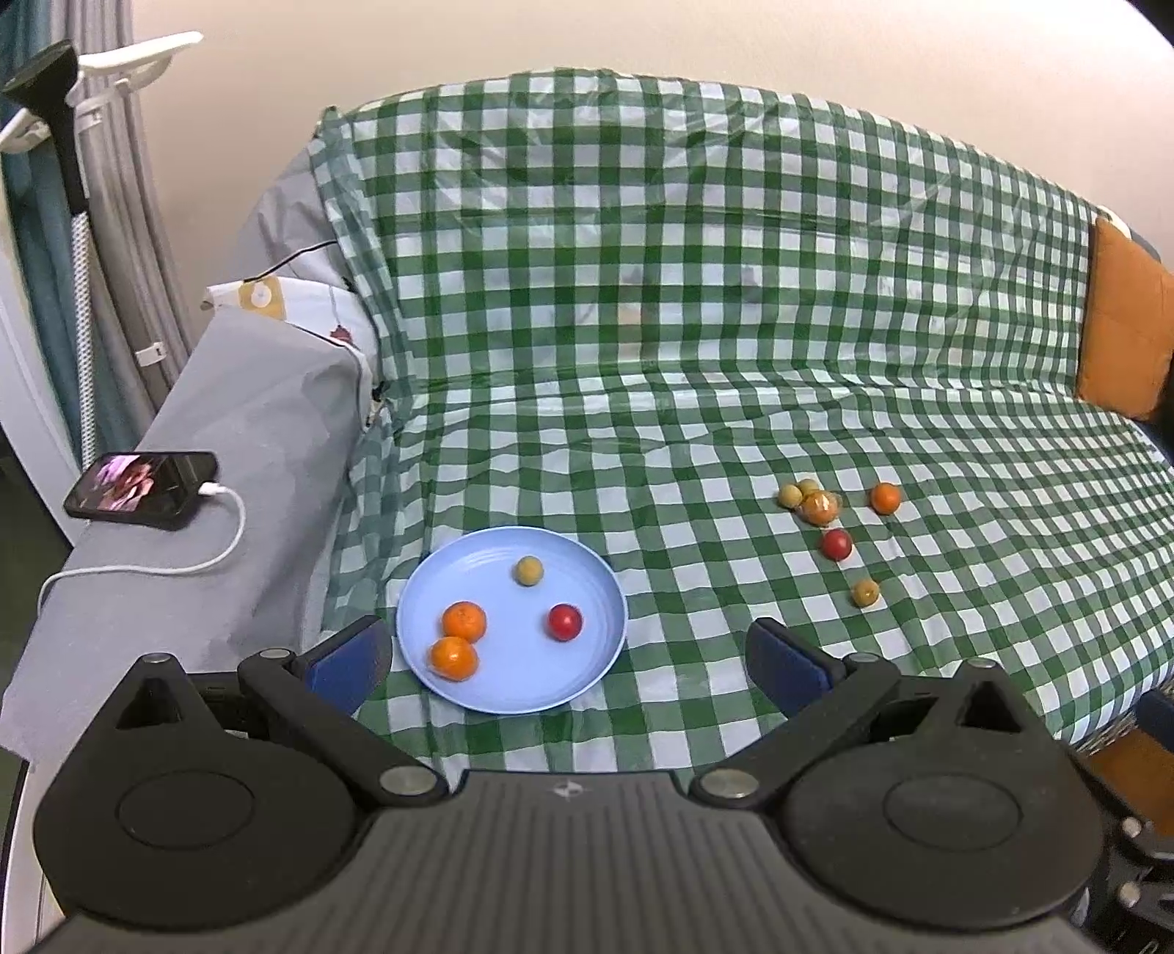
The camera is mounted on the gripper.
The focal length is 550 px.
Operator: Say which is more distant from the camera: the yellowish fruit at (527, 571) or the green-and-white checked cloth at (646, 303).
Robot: the green-and-white checked cloth
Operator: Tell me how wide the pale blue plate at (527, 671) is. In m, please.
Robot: approximately 0.19 meters
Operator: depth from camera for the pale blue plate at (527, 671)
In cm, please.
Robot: approximately 43 centimeters
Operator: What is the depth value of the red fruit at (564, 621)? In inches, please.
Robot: approximately 17 inches
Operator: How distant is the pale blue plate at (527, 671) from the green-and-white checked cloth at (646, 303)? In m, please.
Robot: approximately 0.52 meters
